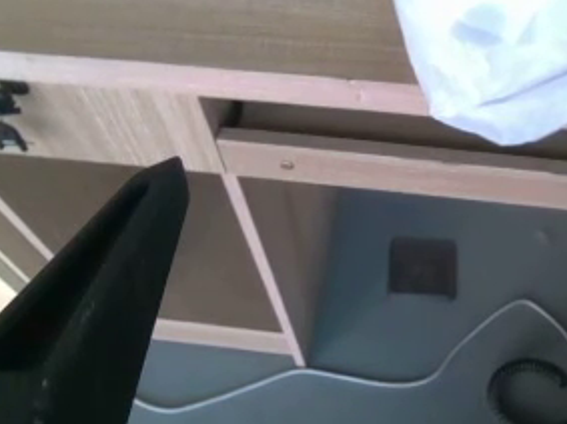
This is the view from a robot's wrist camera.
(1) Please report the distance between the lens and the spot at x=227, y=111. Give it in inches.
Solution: Approximately 21.7 in.
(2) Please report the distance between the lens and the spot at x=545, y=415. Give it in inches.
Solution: Approximately 38.0 in.
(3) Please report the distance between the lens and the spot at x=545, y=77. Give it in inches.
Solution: Approximately 14.0 in.
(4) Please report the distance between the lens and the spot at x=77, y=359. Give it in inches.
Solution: Approximately 3.6 in.
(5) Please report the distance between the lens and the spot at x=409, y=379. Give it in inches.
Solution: Approximately 40.5 in.
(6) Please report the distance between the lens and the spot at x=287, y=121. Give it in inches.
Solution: Approximately 21.6 in.
